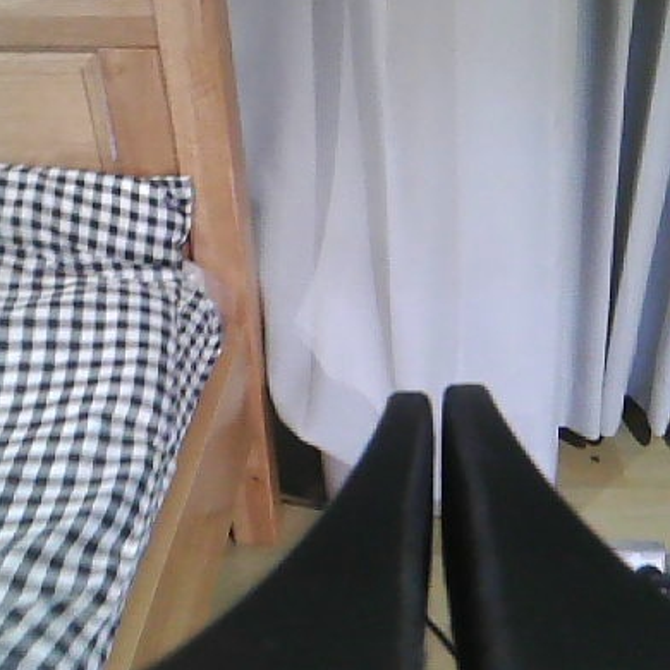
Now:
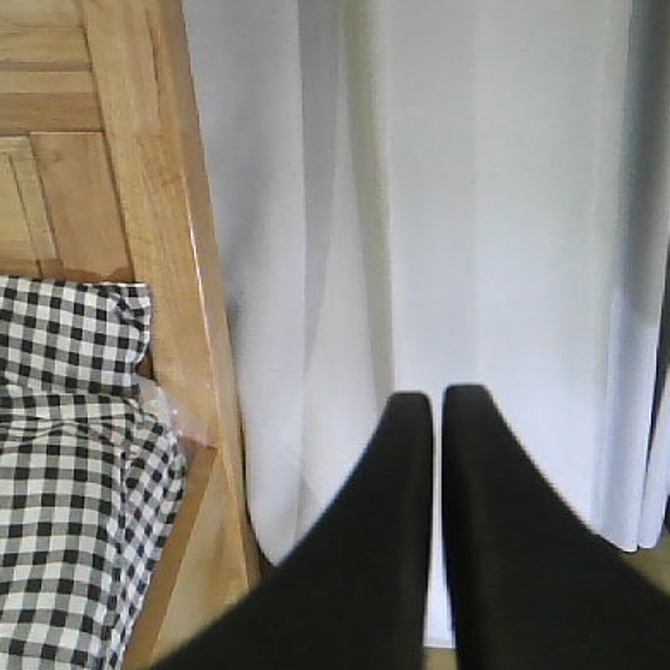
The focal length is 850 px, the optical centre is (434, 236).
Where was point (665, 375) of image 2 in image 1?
[620, 276]
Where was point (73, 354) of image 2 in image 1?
[130, 232]
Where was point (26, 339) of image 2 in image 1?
[94, 219]
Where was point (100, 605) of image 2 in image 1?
[167, 396]
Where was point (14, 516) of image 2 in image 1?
[98, 335]
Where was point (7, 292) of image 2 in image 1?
[78, 182]
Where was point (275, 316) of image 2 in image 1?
[291, 216]
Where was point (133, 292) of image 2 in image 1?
[178, 184]
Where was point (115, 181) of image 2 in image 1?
[166, 89]
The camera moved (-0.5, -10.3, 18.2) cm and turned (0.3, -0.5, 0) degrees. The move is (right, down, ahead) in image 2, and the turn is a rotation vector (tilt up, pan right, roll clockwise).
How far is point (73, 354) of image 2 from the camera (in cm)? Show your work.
In image 1: (130, 232)
Lens distortion: small
Corrected for the turn = (130, 232) rotated by (-0.3, 0.5, 0) degrees = (138, 236)
Disparity in y = 236 - 354 = -118 px
Pixels from centre = 236 - 236 = 0 px
Depth = (focal length × move down - pixels from centre × move ahead) / disparity = (850 × (-10.3) - 0 × 18.2) / (-118) = (-8755 - 0) / (-118) = -8755 / (-118) = 74.2 cm
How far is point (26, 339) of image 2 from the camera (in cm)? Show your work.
In image 1: (94, 219)
Lens distortion: small
Corrected for the turn = (94, 219) rotated by (-0.3, 0.5, 0) degrees = (103, 224)
Disparity in y = 224 - 339 = -115 px
Pixels from centre = 224 - 236 = -12 px
Depth = (focal length × move down - pixels from centre × move ahead) / disparity = (850 × (-10.3) - (-12) × 18.2) / (-115) = (-8755 - (-218.4)) / (-115) = -8536.6 / (-115) = 74.2 cm
